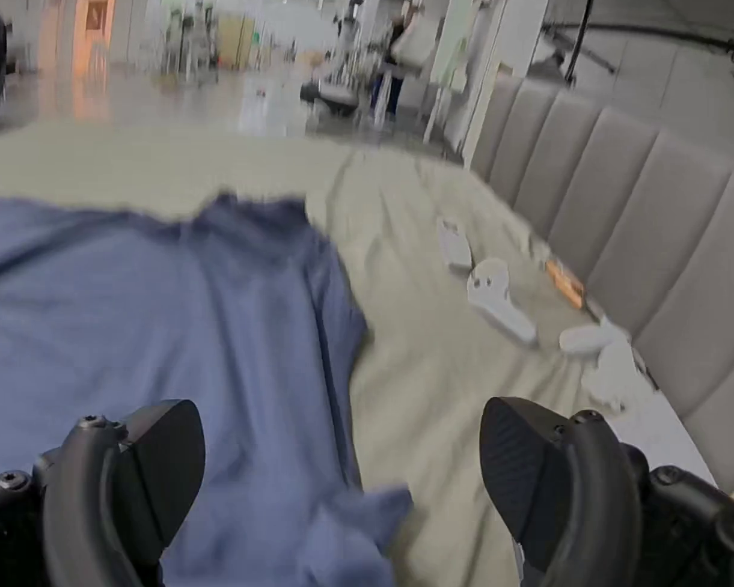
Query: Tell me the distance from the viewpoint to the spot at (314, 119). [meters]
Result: approximately 2.847 m
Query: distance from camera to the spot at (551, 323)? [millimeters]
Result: approximately 475 mm
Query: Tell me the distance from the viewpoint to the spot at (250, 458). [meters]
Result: approximately 0.227 m
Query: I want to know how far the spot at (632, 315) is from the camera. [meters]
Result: approximately 0.465 m
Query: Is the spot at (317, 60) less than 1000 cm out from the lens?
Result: yes
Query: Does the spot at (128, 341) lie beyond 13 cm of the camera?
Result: yes
